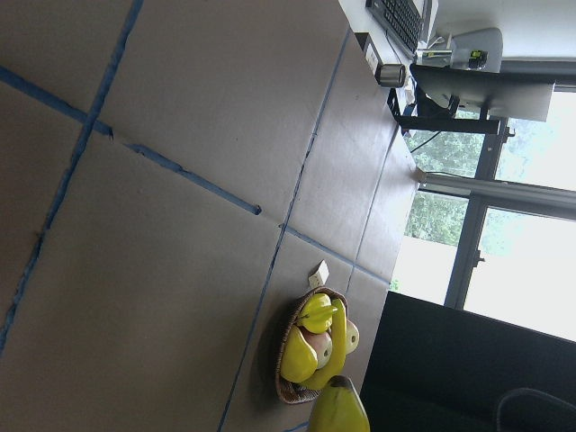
Question: Give me the range from the camera to pixel (279, 204). In meters, please.
Answer: 0.688

Question: Order pixel (91, 373) and pixel (169, 274) by distance to the camera: which is closest?
Answer: pixel (91, 373)

Question: depth from camera for pixel (244, 156)
In meters, please.
Answer: 0.581

Question: Work out how far pixel (154, 144) is from the camera's viewpoint. In meters, please.
Answer: 0.443

Question: i need the depth for pixel (361, 169)
In meters, please.
Answer: 0.974

Question: please estimate depth for pixel (548, 96)
In meters, please.
Answer: 0.984

